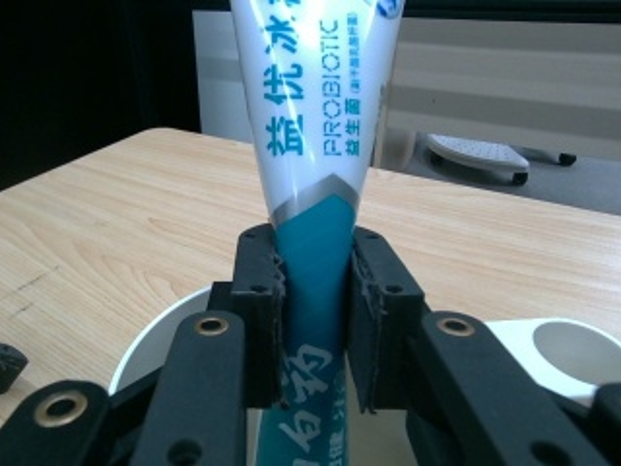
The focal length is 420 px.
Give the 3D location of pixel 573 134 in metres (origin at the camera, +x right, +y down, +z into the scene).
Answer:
(0.727, -0.273, 1.238)

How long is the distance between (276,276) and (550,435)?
49 millimetres

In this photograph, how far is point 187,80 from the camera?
1519 mm

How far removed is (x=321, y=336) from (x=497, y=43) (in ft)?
4.379

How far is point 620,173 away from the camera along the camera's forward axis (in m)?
2.003

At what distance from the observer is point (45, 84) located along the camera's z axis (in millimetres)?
1222

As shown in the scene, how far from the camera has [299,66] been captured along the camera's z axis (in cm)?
8.4

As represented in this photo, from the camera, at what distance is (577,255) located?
31.3 centimetres

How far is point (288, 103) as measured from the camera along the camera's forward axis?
8.5cm

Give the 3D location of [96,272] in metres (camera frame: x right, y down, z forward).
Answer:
(-0.145, 0.027, 0.273)

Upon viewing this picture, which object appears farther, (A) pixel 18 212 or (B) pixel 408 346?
(A) pixel 18 212

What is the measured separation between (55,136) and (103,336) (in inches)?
53.06

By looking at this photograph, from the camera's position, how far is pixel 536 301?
26.8 centimetres

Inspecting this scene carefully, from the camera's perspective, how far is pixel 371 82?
0.087 m

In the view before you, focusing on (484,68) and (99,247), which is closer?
(99,247)

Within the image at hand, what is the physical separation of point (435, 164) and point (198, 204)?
1820 millimetres

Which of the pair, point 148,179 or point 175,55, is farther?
point 175,55
